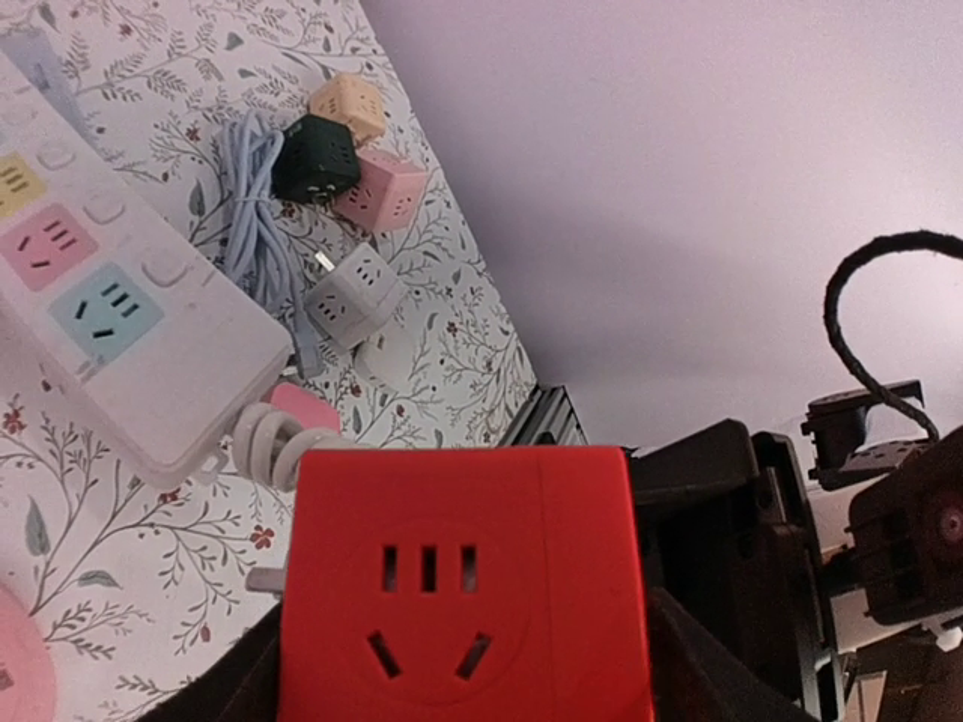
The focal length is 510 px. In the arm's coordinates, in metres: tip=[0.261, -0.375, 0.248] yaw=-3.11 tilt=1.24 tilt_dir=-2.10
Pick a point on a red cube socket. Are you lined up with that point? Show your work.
Red cube socket: pixel (462, 587)
Where the gripper would land, going straight down: (99, 568)
Offset right in the image ≈ -0.023 m (measured parallel to the ground, though from here the point appears right of the landing spot)
Offset up in the image ≈ 0.006 m (measured parallel to the ground, though from here the point appears below the landing spot)
Image right, in the arm's axes = (cos(yaw), sin(yaw)) = (cos(-3.11), sin(-3.11)) = (-1.000, -0.032)
Image up, in the arm's axes = (-sin(yaw), cos(yaw)) = (0.032, -1.000)
Move = offset right × image right + offset up × image up = -0.023 × (-1.000, -0.032) + 0.006 × (0.032, -1.000) = (0.023, -0.005) m
Goal = tip + move = (0.261, -0.375) + (0.023, -0.005) = (0.284, -0.380) m
Length of the move = √(0.023² + (-0.005)²) = 0.024 m
Lined up (within 0.02 m)? 0.024 ≥ 0.02, so no
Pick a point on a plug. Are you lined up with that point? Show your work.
Plug: pixel (358, 294)
Where the gripper would land, going straight down: (99, 568)
Offset right in the image ≈ 0.119 m
Offset up in the image ≈ 0.219 m
Image right, in the arm's axes = (cos(yaw), sin(yaw)) = (cos(-3.11), sin(-3.11)) = (-1.000, -0.032)
Image up, in the arm's axes = (-sin(yaw), cos(yaw)) = (0.032, -1.000)
Move = offset right × image right + offset up × image up = 0.119 × (-1.000, -0.032) + 0.219 × (0.032, -1.000) = (-0.112, -0.223) m
Goal = tip + move = (0.261, -0.375) + (-0.112, -0.223) = (0.149, -0.598) m
Length of the move = √((-0.112)² + (-0.223)²) = 0.250 m
Lined up (within 0.02 m)? 0.250 ≥ 0.02, so no
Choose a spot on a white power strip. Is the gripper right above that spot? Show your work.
White power strip: pixel (155, 346)
Where the gripper would land, going straight down: (99, 568)
Offset right in the image ≈ -0.037 m (measured parallel to the ground, though from here the point appears right of the landing spot)
Offset up in the image ≈ 0.079 m
Image right, in the arm's axes = (cos(yaw), sin(yaw)) = (cos(-3.11), sin(-3.11)) = (-1.000, -0.032)
Image up, in the arm's axes = (-sin(yaw), cos(yaw)) = (0.032, -1.000)
Move = offset right × image right + offset up × image up = -0.037 × (-1.000, -0.032) + 0.079 × (0.032, -1.000) = (0.040, -0.078) m
Goal = tip + move = (0.261, -0.375) + (0.040, -0.078) = (0.301, -0.453) m
Length of the move = √(0.040² + (-0.078)²) = 0.088 m
Lined up (within 0.02 m)? 0.088 ≥ 0.02, so no
